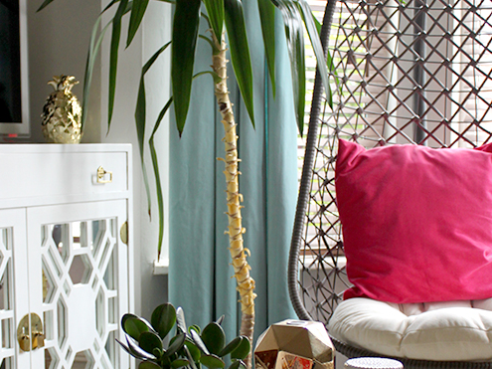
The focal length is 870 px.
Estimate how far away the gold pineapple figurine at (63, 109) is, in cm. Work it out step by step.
Endpoints: (61, 75), (61, 143)
Actual size ≈ 18.2 cm
Size in the image = 143 − 75 = 68 px
Distance = focal length × actual size ÷ size in the image = 870 × 18.2 ÷ 68 = 232.9 cm
